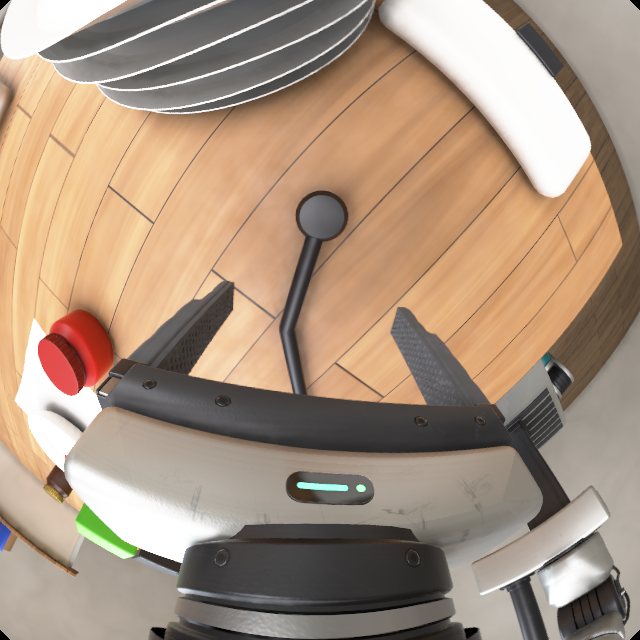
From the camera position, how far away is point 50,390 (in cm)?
31.9

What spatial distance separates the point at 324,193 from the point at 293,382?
0.613ft

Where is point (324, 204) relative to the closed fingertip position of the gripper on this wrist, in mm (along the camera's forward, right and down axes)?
(-9, 7, -82)

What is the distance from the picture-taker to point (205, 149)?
0.194 meters

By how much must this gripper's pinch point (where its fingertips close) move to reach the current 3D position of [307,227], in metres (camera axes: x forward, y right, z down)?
(0.000, -0.006, -0.065)

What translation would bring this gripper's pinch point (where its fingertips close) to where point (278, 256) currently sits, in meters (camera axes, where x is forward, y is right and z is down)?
(0.031, -0.034, -0.049)

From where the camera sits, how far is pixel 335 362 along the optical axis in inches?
11.27

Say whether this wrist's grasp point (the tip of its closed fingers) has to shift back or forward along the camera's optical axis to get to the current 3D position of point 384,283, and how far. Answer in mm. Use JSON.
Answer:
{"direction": "forward", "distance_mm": 43}

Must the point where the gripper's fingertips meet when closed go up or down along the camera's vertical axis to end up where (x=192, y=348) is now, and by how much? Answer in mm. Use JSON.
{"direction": "down", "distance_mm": 24}

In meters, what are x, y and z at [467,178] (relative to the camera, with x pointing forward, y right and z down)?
(0.206, 0.142, -0.136)

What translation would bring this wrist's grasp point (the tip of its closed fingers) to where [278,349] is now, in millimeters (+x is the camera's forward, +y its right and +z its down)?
(71, -40, 41)

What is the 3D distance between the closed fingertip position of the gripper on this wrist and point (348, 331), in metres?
0.074

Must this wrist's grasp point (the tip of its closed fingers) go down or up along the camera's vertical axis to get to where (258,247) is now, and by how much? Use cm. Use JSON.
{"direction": "up", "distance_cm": 5.7}

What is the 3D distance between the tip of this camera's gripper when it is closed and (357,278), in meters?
0.063

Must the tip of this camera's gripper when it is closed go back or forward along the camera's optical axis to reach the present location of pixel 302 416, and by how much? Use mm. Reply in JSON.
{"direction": "back", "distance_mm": 138}

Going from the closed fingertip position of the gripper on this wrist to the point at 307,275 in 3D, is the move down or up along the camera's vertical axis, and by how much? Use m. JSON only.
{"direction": "up", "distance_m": 0.029}

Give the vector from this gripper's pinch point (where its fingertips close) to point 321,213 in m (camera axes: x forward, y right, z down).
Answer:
(-0.007, 0.005, -0.075)

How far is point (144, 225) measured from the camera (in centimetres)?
22.0
